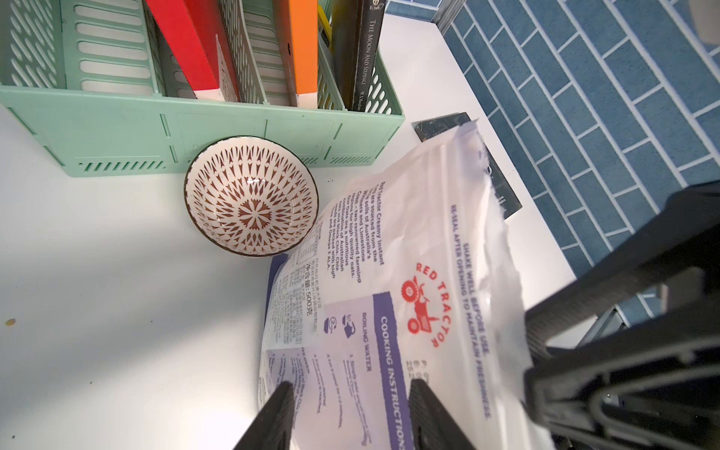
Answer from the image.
Measured from the camera, the farther of the spot at (641, 196) and the spot at (144, 211) is the spot at (641, 196).
In camera coordinates, the spot at (185, 62) has a depth of 0.17 meters.
The spot at (146, 341) lies at roughly 0.21 meters from the camera.
